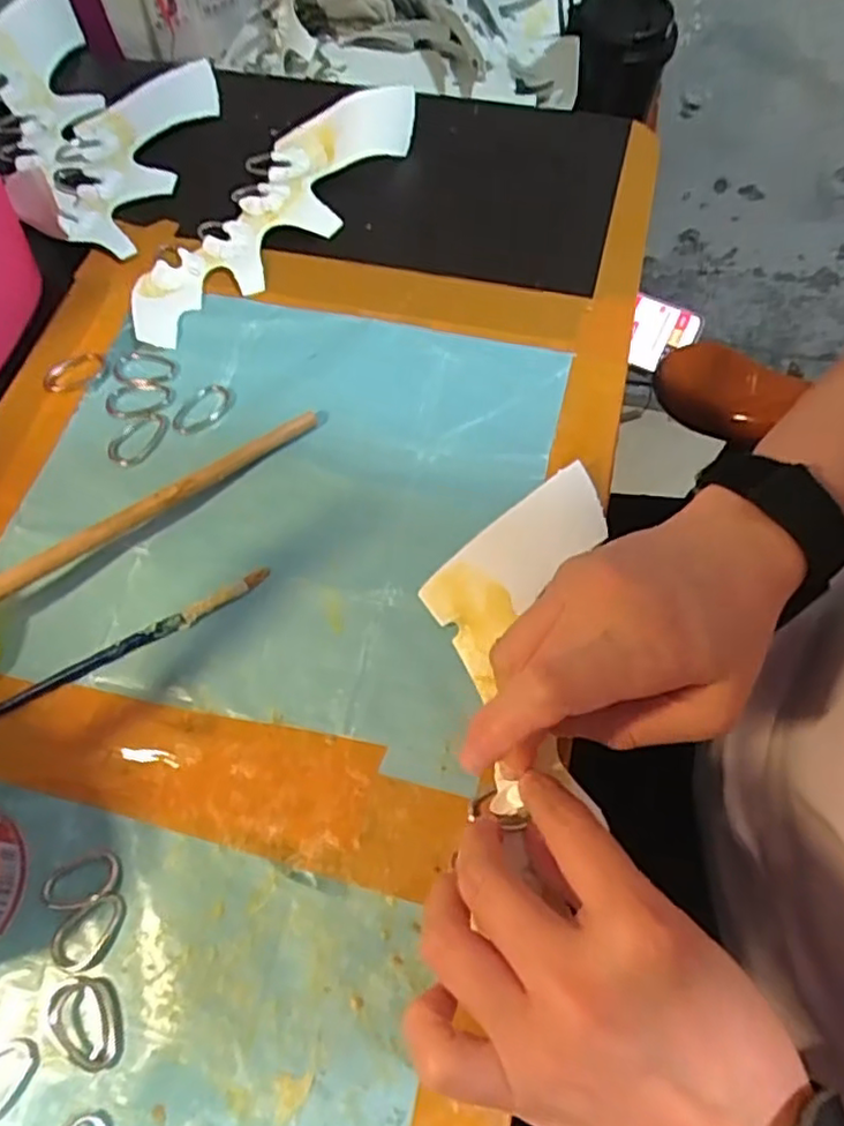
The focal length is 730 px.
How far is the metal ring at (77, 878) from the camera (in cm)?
27.6
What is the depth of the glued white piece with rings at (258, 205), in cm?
42.9
